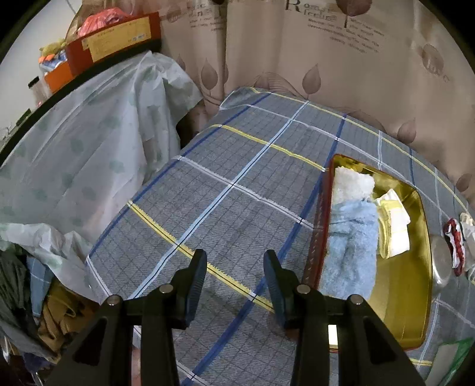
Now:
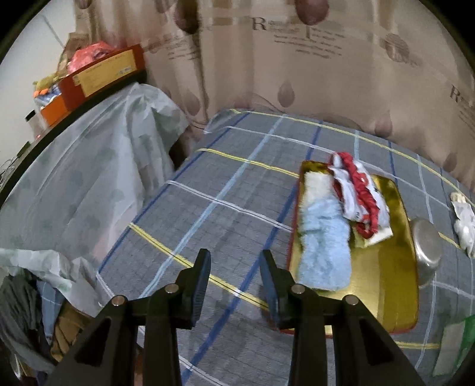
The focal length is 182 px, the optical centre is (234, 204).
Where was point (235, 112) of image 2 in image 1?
[255, 91]
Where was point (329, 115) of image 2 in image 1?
[354, 111]
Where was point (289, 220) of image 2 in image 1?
[312, 217]
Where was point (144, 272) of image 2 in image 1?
[142, 261]
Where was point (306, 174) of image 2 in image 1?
[338, 168]
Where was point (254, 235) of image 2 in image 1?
[275, 229]
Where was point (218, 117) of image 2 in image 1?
[236, 94]
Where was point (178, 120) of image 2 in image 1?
[190, 94]
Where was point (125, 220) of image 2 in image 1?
[124, 196]
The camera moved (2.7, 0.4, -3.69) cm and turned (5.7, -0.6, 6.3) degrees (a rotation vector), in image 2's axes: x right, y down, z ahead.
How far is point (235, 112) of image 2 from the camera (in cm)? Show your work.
Same point in image 1: (255, 91)
Lens distortion: too large to triangulate
Depth ~ 49.5 cm
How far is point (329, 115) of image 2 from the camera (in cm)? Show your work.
Same point in image 1: (354, 111)
Lens distortion: too large to triangulate
Depth ~ 40.2 cm
